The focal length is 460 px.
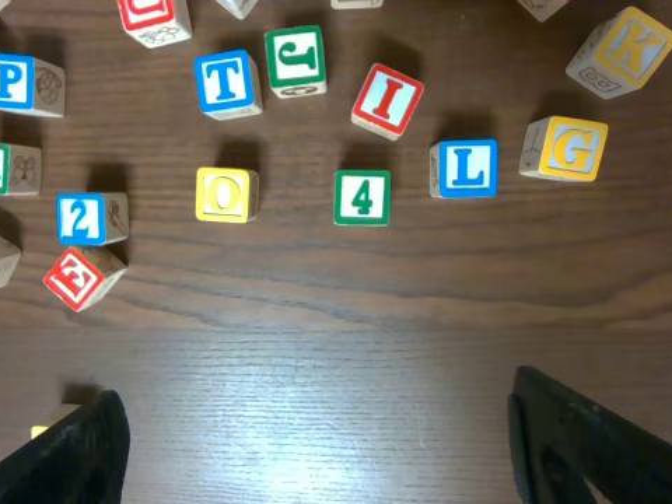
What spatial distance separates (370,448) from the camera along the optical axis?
1.002 ft

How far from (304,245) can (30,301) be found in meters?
0.193

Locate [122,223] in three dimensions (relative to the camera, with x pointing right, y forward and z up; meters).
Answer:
(-0.135, 0.277, 0.018)

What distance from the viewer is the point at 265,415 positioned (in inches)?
11.95

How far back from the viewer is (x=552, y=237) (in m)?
0.284

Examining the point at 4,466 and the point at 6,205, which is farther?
the point at 6,205

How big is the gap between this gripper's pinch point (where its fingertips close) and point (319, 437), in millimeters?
229

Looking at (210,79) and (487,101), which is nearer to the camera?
(210,79)

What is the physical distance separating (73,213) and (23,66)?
0.087 m

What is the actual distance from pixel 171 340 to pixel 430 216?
0.613 ft

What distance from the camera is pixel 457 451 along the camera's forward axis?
0.998ft

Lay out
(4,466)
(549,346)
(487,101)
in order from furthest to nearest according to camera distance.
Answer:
(549,346)
(487,101)
(4,466)

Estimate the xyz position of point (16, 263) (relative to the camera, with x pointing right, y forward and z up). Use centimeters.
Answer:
(-21.7, 29.1, -0.8)

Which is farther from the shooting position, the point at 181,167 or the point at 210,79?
the point at 181,167

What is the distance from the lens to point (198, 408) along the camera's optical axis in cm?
30.4

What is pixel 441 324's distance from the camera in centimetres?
29.2

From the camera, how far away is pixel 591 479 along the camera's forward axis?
0.235 feet

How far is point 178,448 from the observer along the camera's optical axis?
0.308m

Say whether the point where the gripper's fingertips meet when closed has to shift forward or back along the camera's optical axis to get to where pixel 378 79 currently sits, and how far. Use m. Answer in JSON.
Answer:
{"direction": "forward", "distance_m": 0.148}

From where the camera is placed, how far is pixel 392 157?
0.913ft

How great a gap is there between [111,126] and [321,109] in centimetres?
13.4

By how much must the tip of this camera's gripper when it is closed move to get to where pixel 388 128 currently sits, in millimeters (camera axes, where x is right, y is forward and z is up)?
(35, 152, 101)

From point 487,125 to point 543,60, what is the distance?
0.047 m

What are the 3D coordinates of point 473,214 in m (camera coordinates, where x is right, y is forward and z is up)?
(0.083, 0.282, 0.023)

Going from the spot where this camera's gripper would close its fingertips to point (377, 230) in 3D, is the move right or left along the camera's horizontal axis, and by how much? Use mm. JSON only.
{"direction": "right", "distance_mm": 32}

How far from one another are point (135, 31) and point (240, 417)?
0.247m

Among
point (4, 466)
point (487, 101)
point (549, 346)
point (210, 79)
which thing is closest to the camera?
point (4, 466)
